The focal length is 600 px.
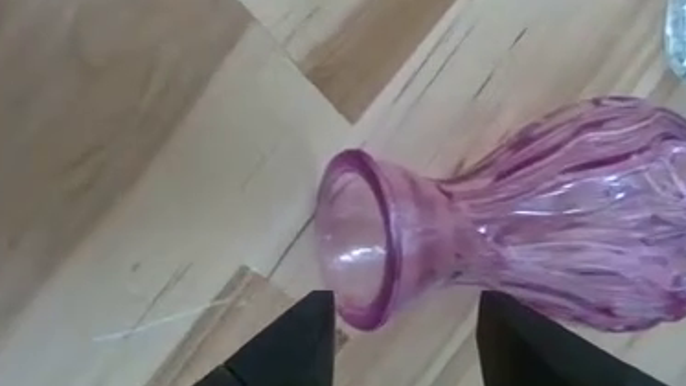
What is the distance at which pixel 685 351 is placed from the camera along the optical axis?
30.1cm

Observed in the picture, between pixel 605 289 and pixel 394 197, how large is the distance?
5.8 cm

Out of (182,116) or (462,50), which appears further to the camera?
(462,50)

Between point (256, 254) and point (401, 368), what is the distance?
0.069 metres

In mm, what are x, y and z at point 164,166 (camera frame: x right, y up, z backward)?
(-34, 5, -116)

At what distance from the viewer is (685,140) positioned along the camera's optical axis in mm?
137

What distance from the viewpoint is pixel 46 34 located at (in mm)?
98

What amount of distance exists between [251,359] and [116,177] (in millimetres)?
52

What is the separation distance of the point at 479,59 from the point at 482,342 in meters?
0.079

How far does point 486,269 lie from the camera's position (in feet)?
0.435

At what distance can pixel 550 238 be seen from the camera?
134 mm

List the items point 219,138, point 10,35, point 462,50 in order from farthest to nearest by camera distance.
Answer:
point 462,50
point 219,138
point 10,35

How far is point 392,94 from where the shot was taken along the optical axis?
14.0cm

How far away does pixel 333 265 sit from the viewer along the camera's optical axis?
139mm

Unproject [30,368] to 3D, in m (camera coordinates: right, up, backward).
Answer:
(-0.060, -0.034, -0.114)

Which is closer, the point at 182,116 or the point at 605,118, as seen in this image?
the point at 182,116

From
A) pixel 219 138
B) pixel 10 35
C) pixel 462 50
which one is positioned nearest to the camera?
pixel 10 35

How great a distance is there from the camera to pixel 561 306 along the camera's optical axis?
13.9 centimetres

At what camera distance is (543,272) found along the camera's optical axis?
135 mm

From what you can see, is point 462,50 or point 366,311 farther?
point 462,50

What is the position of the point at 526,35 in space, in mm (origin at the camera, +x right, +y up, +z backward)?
(49, 42, -158)

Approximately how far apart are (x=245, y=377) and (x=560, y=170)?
0.094 meters

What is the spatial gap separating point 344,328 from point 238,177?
5.6cm
